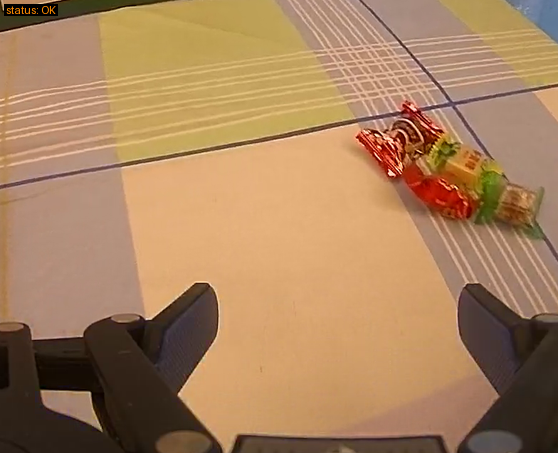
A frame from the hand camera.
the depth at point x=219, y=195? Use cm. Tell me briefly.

Maybe 29 cm.

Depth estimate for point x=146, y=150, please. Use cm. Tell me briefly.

Estimated at 30 cm.

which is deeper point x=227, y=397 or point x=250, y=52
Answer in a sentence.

Point x=250, y=52 is farther.

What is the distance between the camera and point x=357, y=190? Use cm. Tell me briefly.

About 29 cm.

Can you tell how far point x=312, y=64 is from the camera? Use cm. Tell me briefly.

Around 36 cm.

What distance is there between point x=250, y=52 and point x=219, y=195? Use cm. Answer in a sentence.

The distance is about 13 cm.

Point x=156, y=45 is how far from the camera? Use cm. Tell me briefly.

37 cm from the camera.

